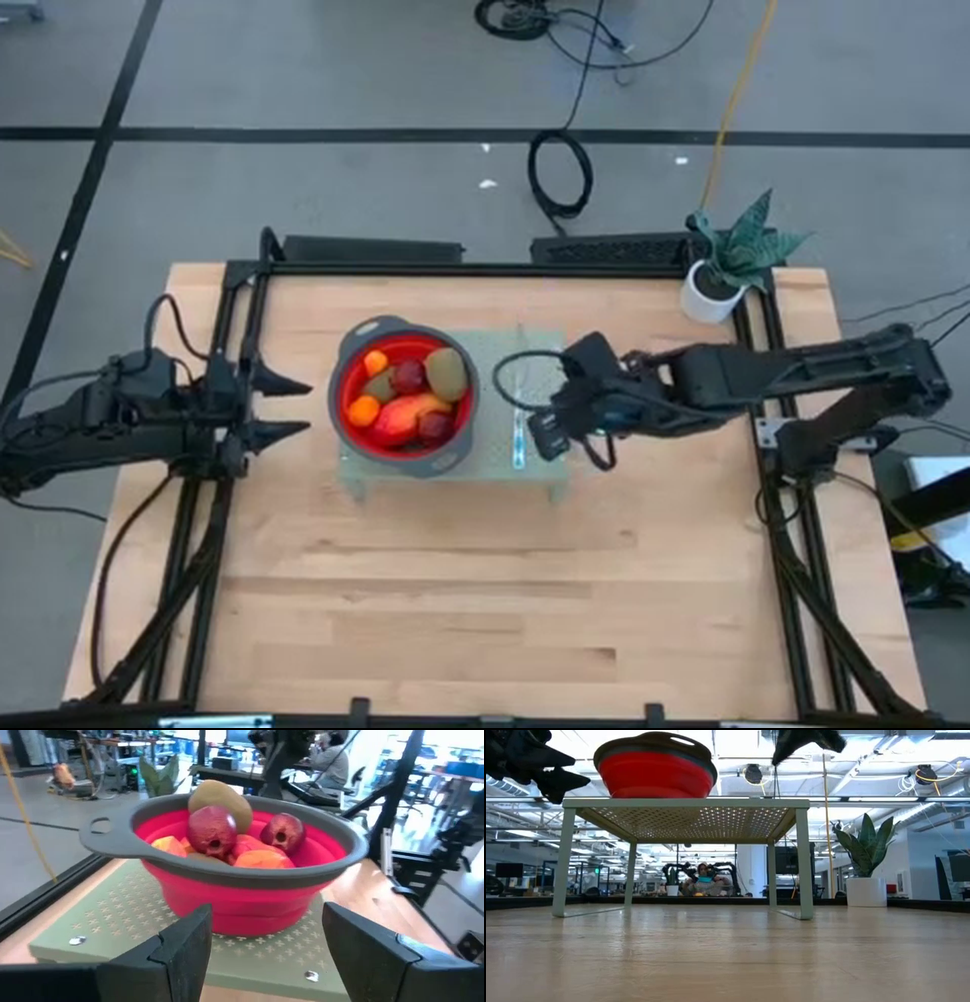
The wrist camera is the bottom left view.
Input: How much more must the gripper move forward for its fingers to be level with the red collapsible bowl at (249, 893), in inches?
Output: Roughly 1.3 inches.
